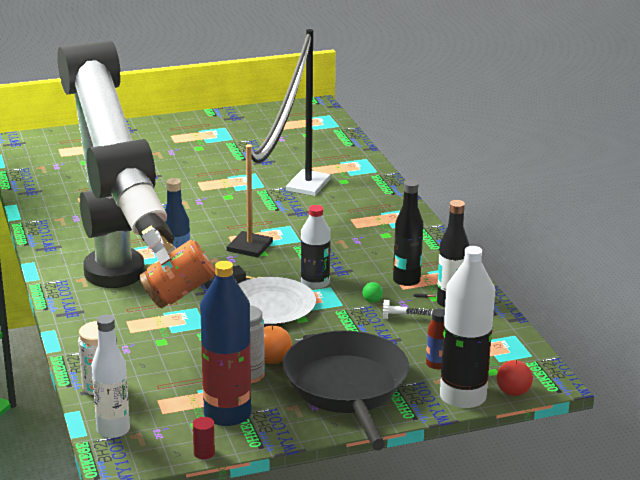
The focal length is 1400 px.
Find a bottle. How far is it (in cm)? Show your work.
Pixel: (110, 382)
Endpoints: (93, 377), (126, 375)
Span in the image = √((126 - 93)² + (377 - 375)²) = 33 px
Real span ≈ 5.7 cm
Depth = focal length × real span / span in the image = 1400 × 5.7 / 33 = 241.8 cm
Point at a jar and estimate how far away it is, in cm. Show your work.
Pixel: (177, 274)
Endpoints: (148, 293), (206, 255)
Span in the image = √((206 - 148)² + (293 - 255)²) = 69 px
Real span ≈ 12.3 cm
Depth = focal length × real span / span in the image = 1400 × 12.3 / 69 = 249.6 cm
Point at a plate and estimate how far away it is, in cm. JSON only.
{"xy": [279, 298], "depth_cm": 294.4}
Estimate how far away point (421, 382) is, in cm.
268.0
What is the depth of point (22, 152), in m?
3.58
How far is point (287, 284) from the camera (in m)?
2.98
